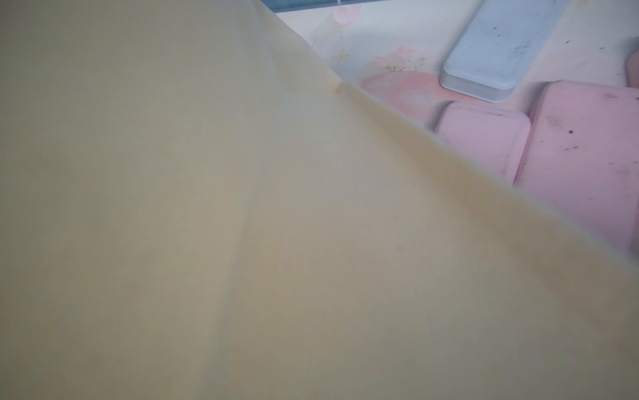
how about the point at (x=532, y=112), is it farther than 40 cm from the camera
No.
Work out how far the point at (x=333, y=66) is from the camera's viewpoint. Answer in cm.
38.0 cm.
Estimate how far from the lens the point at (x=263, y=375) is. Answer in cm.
6.8 cm.
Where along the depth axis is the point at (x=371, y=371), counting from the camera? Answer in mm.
118 mm.
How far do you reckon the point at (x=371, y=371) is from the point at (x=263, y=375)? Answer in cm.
7.4 cm.
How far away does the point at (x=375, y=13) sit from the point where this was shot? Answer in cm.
39.2 cm.
